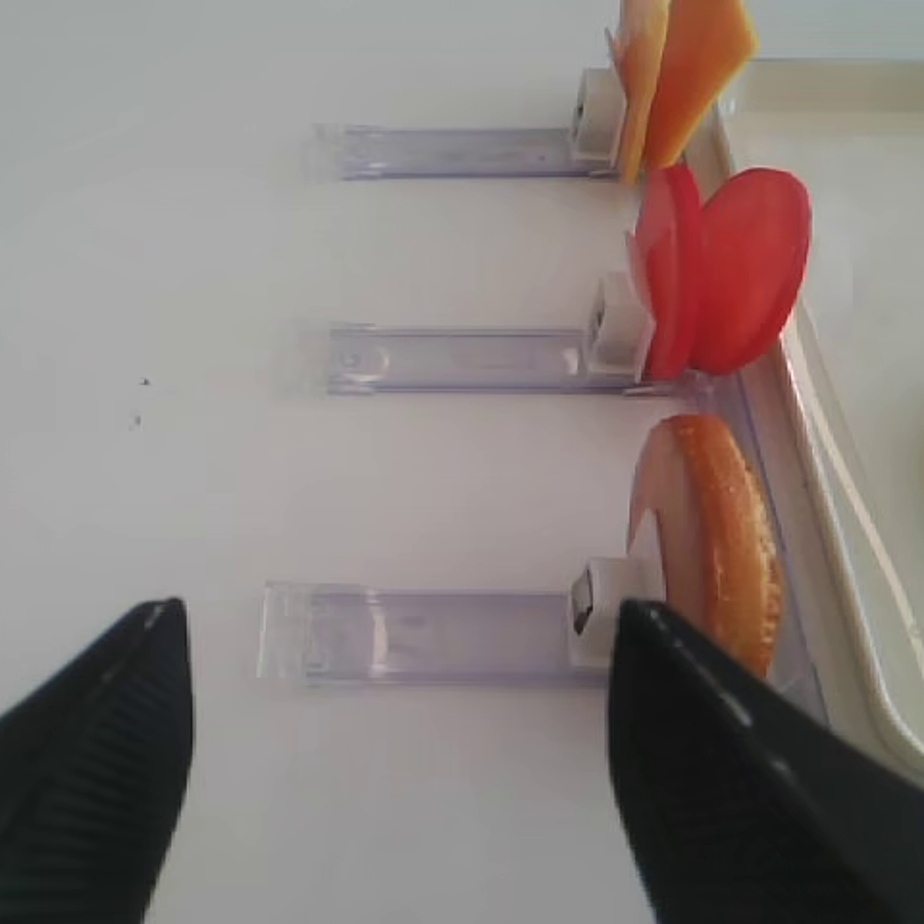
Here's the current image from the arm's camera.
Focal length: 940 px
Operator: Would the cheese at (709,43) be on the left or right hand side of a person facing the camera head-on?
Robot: left
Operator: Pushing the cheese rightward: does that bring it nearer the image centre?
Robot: no
